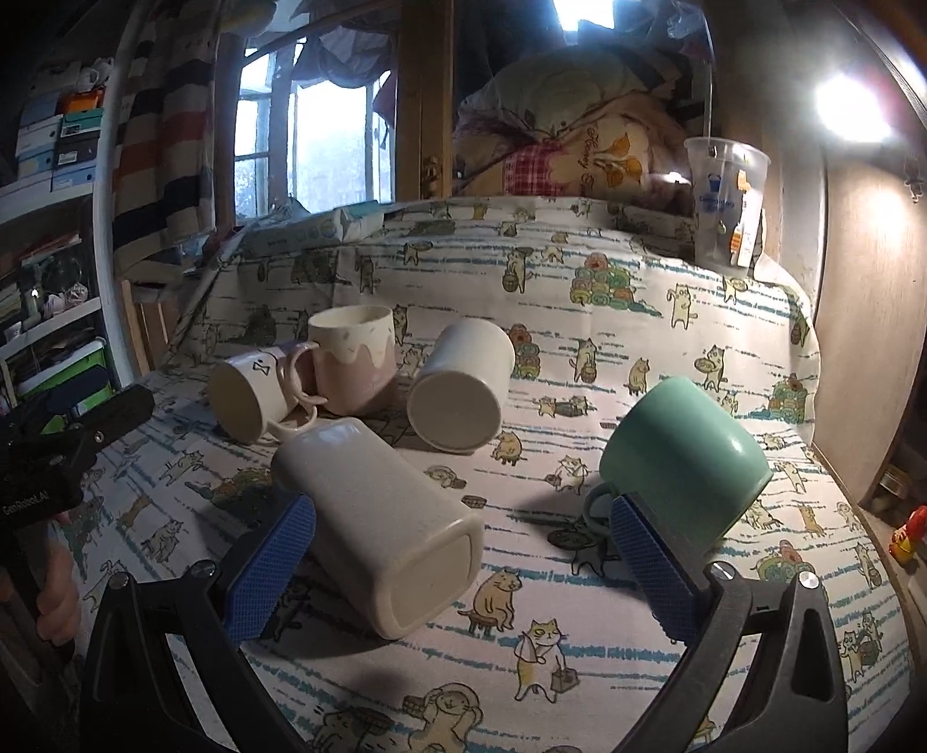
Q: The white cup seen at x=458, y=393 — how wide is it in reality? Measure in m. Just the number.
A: 0.068
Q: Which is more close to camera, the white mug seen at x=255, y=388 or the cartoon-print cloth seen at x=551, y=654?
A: cartoon-print cloth
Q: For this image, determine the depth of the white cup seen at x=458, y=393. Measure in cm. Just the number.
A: 25.7
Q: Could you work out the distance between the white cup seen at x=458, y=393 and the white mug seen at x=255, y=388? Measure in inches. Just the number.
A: 6.6
